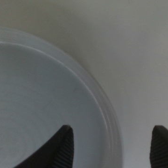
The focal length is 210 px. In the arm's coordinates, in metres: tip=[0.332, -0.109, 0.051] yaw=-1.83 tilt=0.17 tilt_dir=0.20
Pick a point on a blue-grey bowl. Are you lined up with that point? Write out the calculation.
Blue-grey bowl: pixel (8, 107)
Spot straight below the gripper: (115, 108)
Error right in the image ≈ -0.084 m
Error up in the image ≈ 0.001 m
Image right, in the arm's axes = (cos(yaw), sin(yaw)) = (cos(-1.83), sin(-1.83)) = (-0.256, -0.967)
Image up, in the arm's axes = (-sin(yaw), cos(yaw)) = (0.967, -0.256)
Move = error right × image right + error up × image up = -0.084 × (-0.256, -0.967) + 0.001 × (0.967, -0.256) = (0.022, 0.081) m
Goal = tip + move = (0.332, -0.109) + (0.022, 0.081) = (0.354, -0.028) m
Length of the move = √(0.022² + 0.081²) = 0.084 m
Lined up (within 0.02 m)? 0.084 ≥ 0.02, so no
